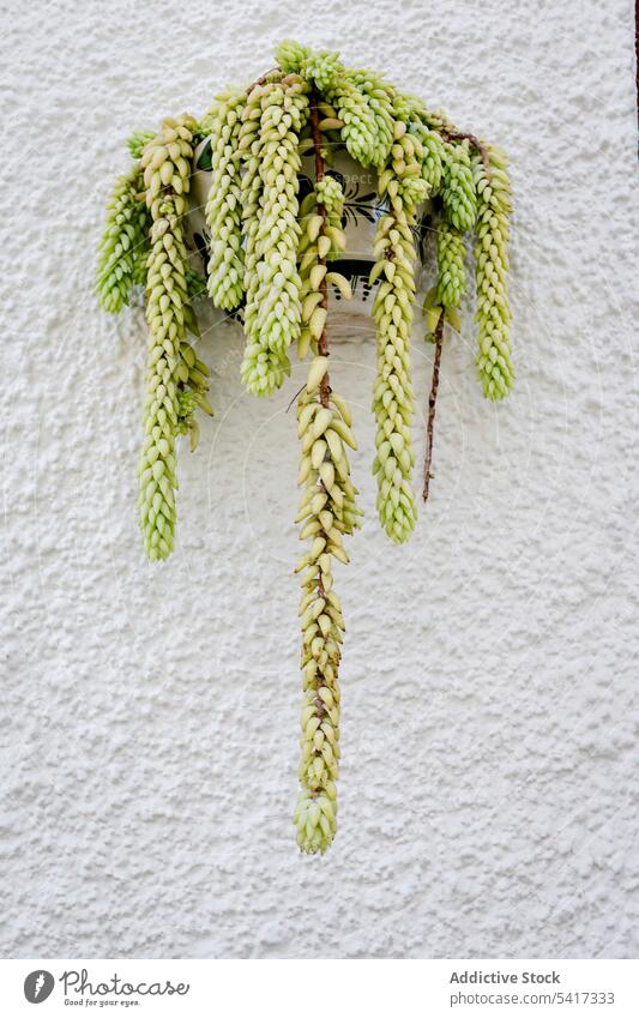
(1) Is point (281, 7) at a shallower depth than the long hanging stem @ (318, 561)? Answer yes or no.
Solution: No
(2) For this image, is the camera closer to the hanging succulent plant @ (295, 311) or not, when compared with the brown woody stem @ (432, 409)? Answer yes or no.
Solution: Yes
(3) Distance between the brown woody stem @ (432, 409) and the hanging succulent plant @ (295, 311) please
Round it.
Solution: Taking depth into account, the brown woody stem @ (432, 409) and the hanging succulent plant @ (295, 311) are 0.2 m apart.
(4) For the log: distance between the long hanging stem @ (318, 561) and point (285, 413)? Round it.
Solution: In the real scene, the long hanging stem @ (318, 561) and point (285, 413) are separated by 0.2 m, point to point.
